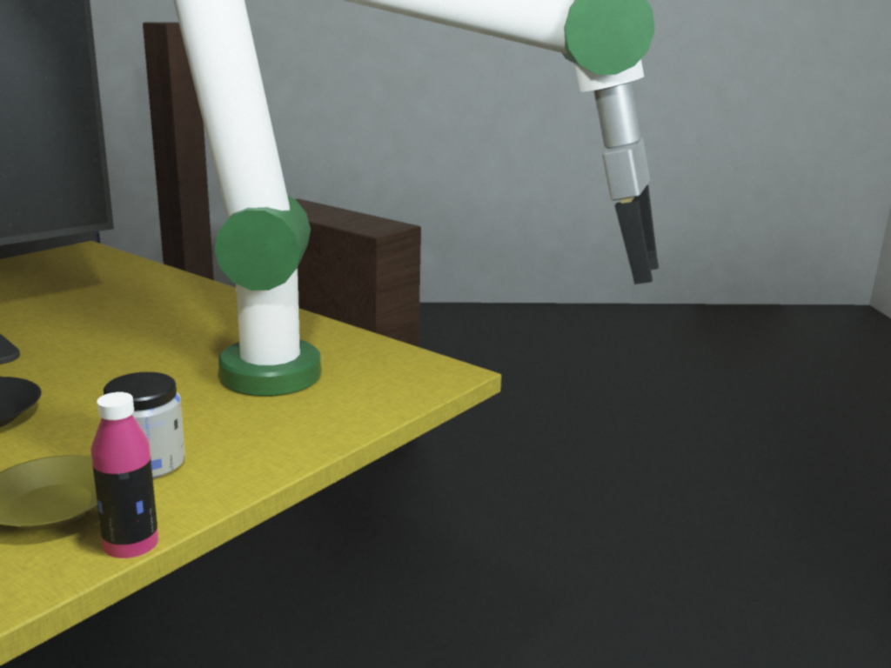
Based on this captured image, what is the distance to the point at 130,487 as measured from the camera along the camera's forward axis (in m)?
0.817

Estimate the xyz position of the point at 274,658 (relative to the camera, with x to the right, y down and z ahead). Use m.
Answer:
(-0.353, 0.672, 1.829)

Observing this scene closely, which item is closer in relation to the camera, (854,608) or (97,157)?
(97,157)

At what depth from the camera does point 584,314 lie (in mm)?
3892

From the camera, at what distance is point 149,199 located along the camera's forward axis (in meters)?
3.727

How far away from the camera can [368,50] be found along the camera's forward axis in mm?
3577

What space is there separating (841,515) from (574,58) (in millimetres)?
1828

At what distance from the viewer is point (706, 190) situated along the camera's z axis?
3888 millimetres

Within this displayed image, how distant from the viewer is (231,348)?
124.6cm

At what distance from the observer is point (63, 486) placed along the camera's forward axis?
0.948 metres

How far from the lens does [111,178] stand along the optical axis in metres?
3.684

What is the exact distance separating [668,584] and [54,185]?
158.9cm

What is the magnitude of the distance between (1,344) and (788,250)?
3527 mm

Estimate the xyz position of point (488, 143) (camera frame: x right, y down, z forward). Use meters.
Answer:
(0.182, -0.808, 3.745)

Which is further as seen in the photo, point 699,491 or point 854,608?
point 699,491

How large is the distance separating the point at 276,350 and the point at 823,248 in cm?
346.6

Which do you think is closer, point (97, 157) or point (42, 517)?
point (42, 517)
